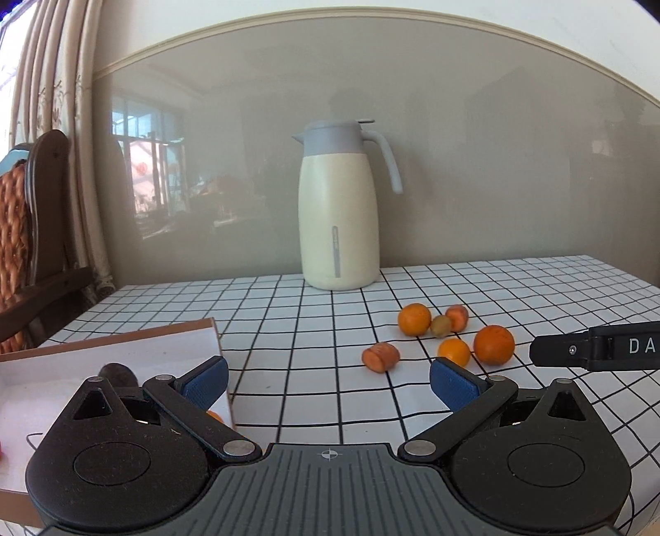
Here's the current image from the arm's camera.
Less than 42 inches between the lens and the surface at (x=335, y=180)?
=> Yes
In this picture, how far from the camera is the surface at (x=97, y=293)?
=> It's about 57.9 centimetres away.
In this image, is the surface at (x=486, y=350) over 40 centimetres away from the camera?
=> No
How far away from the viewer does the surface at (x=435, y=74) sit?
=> I'd say 49.3 centimetres.
